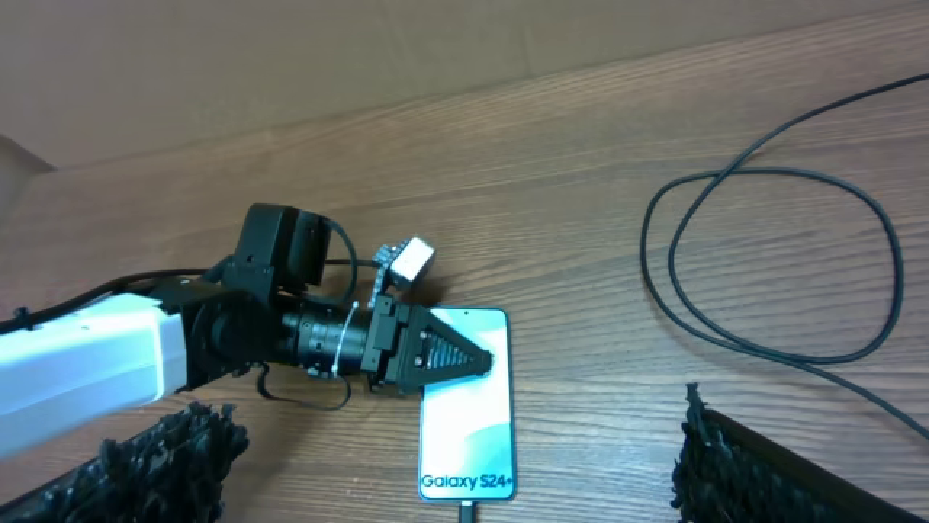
- fingertips—the phone distance (cm)? Just the number.
= 31.6
